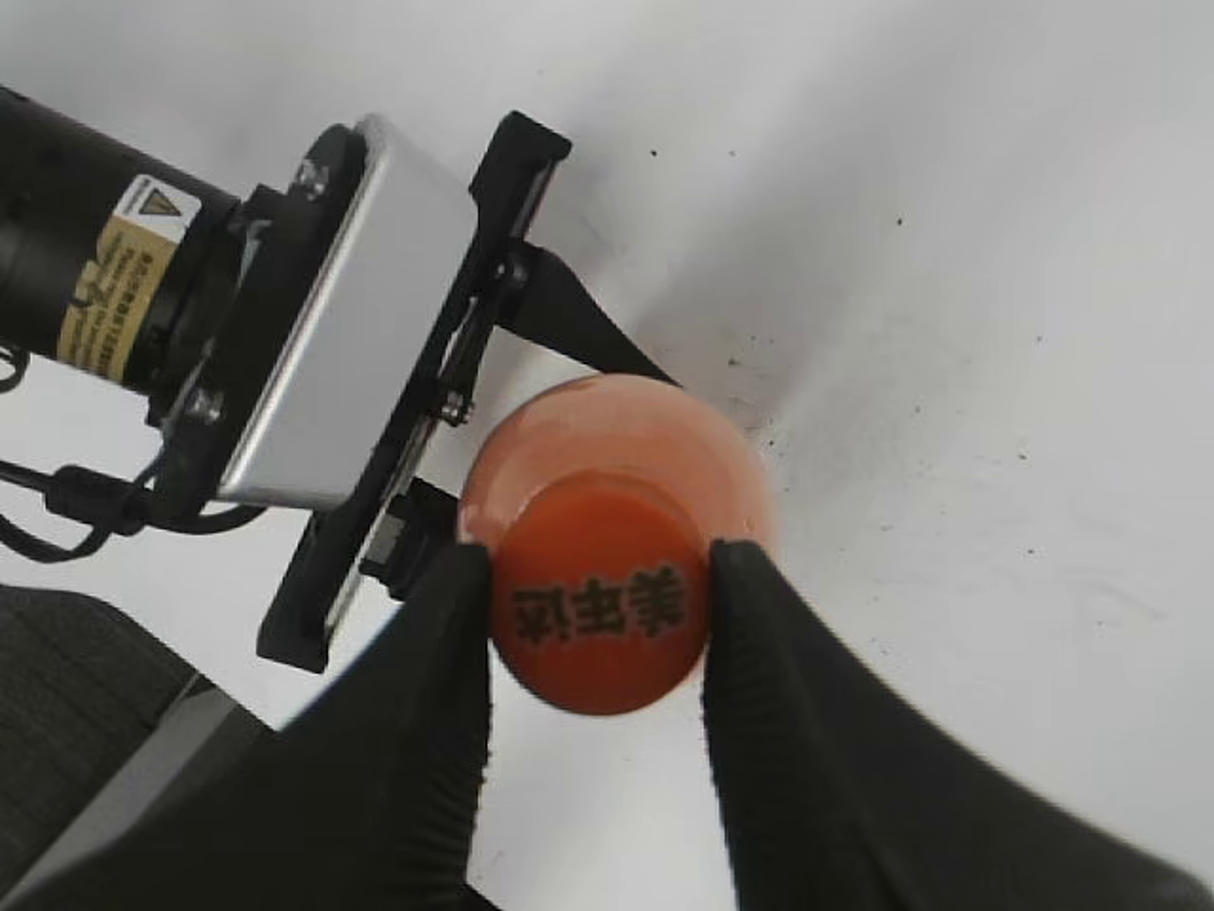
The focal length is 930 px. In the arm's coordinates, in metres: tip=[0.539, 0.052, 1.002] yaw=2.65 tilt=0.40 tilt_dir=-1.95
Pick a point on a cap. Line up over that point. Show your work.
Cap: at (602, 615)
Spot straight below the gripper: (601, 615)
Error right in the picture: about 0.000 m
Error up in the picture: about 0.001 m
Picture right, in the arm's axes = (cos(yaw), sin(yaw)) = (cos(2.65), sin(2.65)) = (-0.882, 0.472)
Picture up, in the arm's axes = (-sin(yaw), cos(yaw)) = (-0.472, -0.882)
Move = error right * picture right + error up * picture up = 0.000 * (-0.882, 0.472) + 0.001 * (-0.472, -0.882) = (0.000, -0.001) m
Target = tip + move = (0.539, 0.052) + (0.000, -0.001) = (0.539, 0.051) m
Distance to move = sqrt(0.000^2 + (-0.001)^2) = 0.001 m
Lined up already (within 0.02 m)? 0.001 < 0.02, so yes
